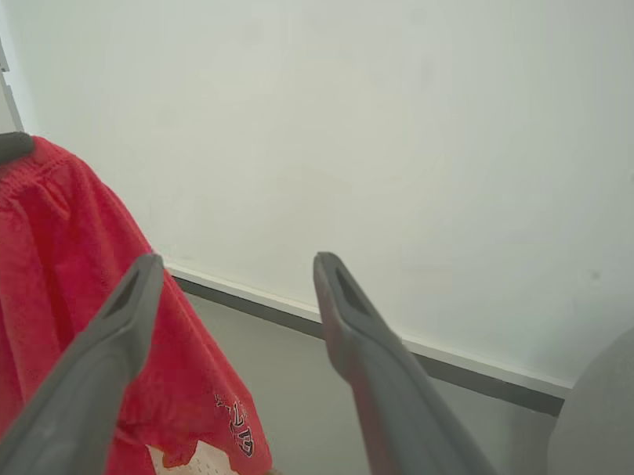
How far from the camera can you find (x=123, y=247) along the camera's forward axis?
0.200 metres

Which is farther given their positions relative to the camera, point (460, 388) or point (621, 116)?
point (460, 388)

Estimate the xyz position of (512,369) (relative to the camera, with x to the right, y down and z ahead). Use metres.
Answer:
(0.296, 0.204, 0.626)

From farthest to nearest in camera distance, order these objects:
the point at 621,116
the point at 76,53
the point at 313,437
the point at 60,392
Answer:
the point at 76,53, the point at 313,437, the point at 621,116, the point at 60,392

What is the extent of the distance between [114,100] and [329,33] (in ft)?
1.529

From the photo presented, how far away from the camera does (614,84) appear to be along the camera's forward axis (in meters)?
0.447

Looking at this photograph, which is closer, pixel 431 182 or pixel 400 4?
pixel 400 4

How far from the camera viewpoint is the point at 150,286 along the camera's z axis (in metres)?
0.095

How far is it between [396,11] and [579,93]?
0.224 meters

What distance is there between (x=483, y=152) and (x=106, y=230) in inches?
18.46

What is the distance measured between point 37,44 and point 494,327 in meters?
1.030

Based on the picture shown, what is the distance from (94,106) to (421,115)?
653 mm

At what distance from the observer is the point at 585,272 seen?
1.748 ft

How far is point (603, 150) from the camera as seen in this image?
0.474 m

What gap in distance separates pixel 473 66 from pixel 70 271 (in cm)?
48.7

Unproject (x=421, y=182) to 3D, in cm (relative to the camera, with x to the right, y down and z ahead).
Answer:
(14.2, -7.6, 56.7)

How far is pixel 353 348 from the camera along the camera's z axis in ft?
0.264

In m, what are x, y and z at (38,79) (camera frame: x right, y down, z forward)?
(-0.633, -0.367, 0.783)

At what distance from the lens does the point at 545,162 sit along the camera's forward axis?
501 millimetres

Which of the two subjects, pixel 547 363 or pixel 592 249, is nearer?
pixel 592 249

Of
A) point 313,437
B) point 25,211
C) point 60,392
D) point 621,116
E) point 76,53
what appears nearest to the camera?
point 60,392

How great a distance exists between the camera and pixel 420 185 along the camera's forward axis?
22.40 inches

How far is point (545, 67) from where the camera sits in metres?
0.463
